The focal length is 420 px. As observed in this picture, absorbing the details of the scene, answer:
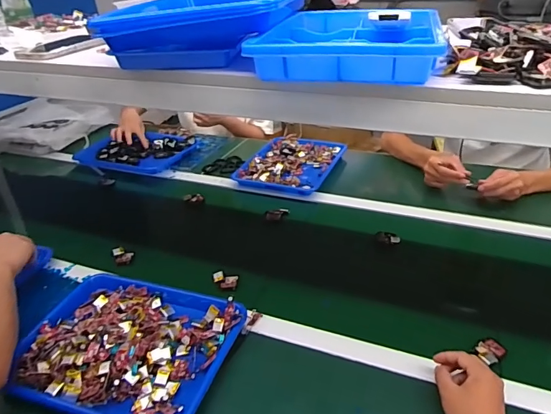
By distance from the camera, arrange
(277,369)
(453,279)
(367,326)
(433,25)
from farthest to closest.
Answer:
(453,279) > (367,326) > (277,369) > (433,25)

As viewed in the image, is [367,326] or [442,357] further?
[367,326]

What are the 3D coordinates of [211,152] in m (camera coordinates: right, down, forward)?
(-0.195, -0.167, 1.295)

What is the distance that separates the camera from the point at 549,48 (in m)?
0.439

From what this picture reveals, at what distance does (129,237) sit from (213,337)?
0.595 m

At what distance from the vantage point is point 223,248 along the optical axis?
1.226 m

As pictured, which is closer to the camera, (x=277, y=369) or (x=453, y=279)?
(x=277, y=369)

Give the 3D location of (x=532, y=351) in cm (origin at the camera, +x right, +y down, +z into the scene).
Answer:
(62.4, 35.1, 99.9)

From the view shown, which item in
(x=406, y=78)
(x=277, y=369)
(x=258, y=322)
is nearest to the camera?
(x=406, y=78)

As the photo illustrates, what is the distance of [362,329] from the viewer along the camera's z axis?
800mm

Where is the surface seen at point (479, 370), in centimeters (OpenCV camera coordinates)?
(25.9, 20.7, 52.4)

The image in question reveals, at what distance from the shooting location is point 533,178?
3.078 ft

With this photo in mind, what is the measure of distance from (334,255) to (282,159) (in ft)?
1.212

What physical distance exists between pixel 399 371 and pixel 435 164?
54.7 cm

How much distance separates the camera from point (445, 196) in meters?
1.039

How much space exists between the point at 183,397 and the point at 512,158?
1102 mm

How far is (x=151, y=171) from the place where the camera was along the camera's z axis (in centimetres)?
119.0

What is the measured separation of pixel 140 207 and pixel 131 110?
33.1 cm

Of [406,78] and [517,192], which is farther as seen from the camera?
[517,192]

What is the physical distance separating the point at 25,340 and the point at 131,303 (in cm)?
16.0

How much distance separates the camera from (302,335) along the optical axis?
2.269 ft

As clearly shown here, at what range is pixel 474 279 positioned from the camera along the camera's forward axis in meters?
1.233

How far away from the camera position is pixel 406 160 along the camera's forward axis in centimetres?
114.5
